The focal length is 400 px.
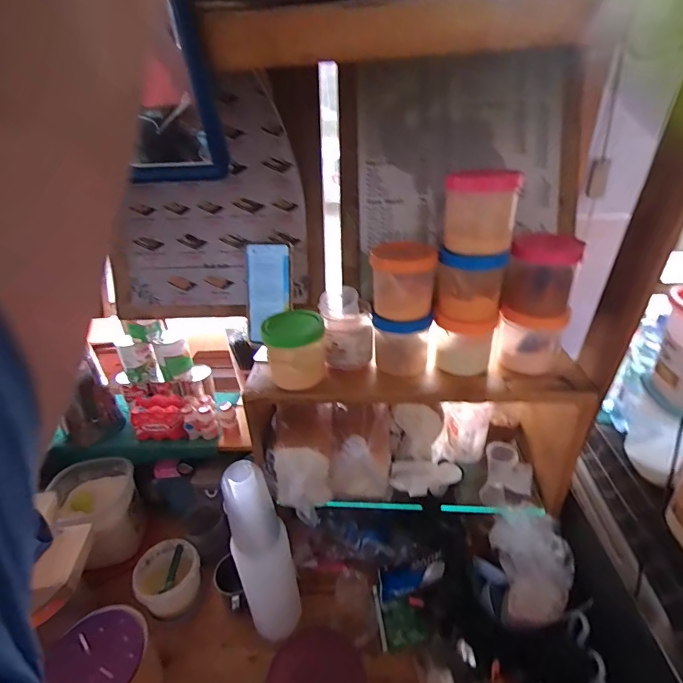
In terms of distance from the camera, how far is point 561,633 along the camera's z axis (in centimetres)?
58.1

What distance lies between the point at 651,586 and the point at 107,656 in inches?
31.83

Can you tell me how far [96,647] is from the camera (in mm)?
629

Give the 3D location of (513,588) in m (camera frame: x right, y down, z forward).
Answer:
(0.268, 0.387, 0.625)

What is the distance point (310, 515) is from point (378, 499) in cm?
12.1

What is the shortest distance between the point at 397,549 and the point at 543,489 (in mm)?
296

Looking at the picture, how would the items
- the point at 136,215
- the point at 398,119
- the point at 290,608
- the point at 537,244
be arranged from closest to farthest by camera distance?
the point at 537,244, the point at 398,119, the point at 136,215, the point at 290,608

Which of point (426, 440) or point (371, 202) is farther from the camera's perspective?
point (426, 440)

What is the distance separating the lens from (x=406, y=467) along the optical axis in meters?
0.691

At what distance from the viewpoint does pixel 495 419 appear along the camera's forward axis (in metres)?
0.772

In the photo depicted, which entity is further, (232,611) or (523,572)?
(232,611)

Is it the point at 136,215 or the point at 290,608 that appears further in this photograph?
the point at 290,608

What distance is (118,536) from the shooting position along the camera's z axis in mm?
865

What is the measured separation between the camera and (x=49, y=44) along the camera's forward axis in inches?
6.22

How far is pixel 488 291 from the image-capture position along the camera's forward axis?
533 millimetres

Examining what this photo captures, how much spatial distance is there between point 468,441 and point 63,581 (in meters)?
0.714

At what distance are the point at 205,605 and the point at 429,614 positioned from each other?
43.5cm

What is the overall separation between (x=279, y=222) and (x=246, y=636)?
74.8 cm

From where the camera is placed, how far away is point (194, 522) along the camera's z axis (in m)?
0.903

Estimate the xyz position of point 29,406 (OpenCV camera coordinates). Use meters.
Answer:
(-0.132, 0.028, 0.169)

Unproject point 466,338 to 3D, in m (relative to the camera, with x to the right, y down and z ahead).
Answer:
(0.180, -0.005, 0.575)

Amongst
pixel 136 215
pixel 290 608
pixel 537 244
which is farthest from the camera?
pixel 290 608

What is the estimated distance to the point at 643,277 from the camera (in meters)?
0.464
